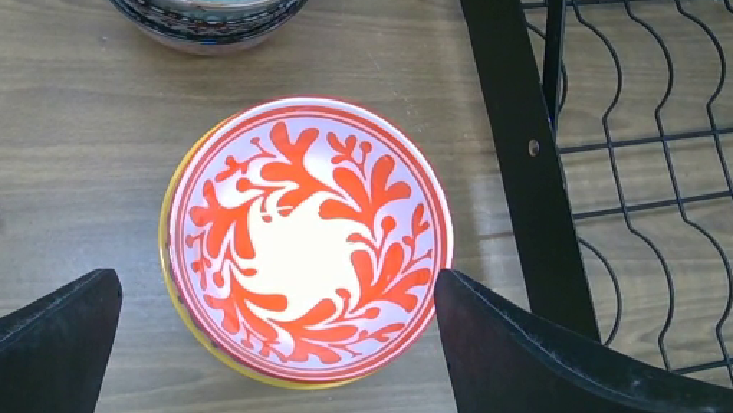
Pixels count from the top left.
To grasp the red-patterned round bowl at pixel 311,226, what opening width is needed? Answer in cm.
11.4
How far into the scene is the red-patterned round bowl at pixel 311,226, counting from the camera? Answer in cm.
26.9
